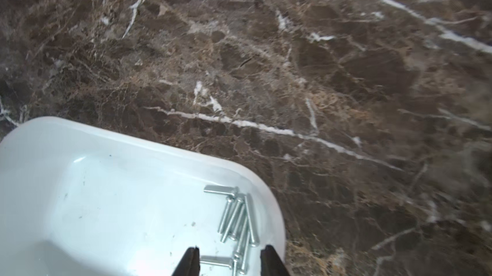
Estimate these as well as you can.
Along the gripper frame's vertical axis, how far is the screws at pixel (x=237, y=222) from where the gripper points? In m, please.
0.060 m down.
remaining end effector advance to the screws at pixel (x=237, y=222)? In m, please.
0.079 m.
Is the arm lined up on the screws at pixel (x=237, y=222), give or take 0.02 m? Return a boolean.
False
